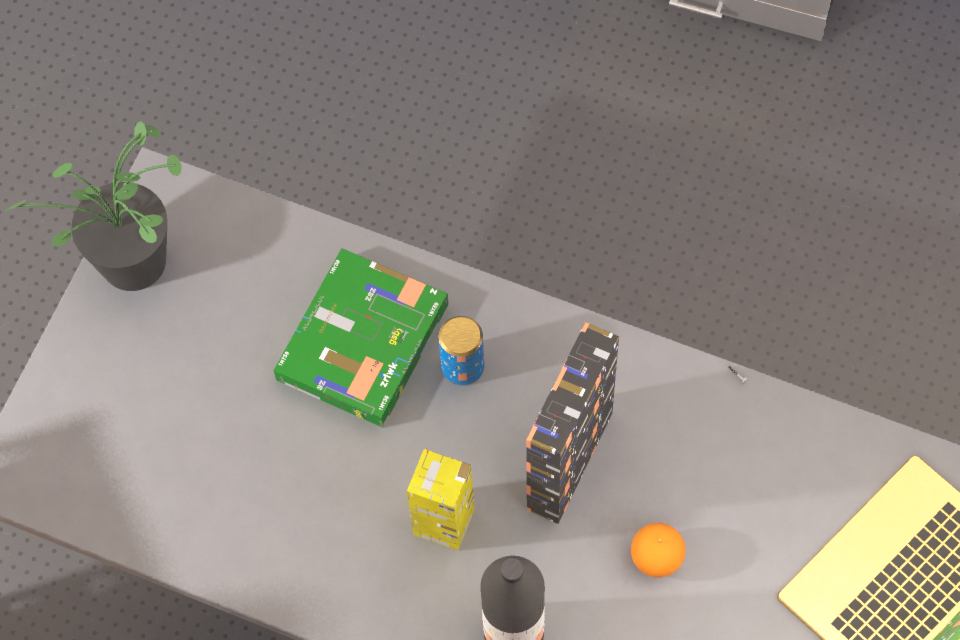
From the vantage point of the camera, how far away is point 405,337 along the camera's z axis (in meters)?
3.41

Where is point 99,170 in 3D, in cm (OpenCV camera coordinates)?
(-73.8, -29.0, 432.7)

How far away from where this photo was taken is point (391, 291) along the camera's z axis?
3.44 meters

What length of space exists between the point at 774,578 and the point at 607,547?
249 millimetres

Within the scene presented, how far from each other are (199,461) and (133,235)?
357 mm

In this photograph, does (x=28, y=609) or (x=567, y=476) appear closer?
(x=567, y=476)

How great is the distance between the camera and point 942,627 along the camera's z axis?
3236 mm

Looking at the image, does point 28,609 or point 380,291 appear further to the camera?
point 28,609

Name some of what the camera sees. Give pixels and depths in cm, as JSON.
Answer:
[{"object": "can", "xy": [461, 350], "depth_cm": 331.0}, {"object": "bottle", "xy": [513, 600], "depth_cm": 300.8}]

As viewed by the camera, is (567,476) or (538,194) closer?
(567,476)

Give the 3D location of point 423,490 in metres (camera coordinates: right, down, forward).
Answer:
(-0.080, 0.240, 3.144)

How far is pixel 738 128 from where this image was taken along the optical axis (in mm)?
4333

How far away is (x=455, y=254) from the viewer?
423.7 cm

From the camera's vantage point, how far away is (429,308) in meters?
3.43

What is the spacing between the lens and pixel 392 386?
3376mm

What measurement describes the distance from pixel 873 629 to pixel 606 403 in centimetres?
50.6

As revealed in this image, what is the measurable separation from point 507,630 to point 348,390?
492 millimetres

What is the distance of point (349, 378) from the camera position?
338.3 cm
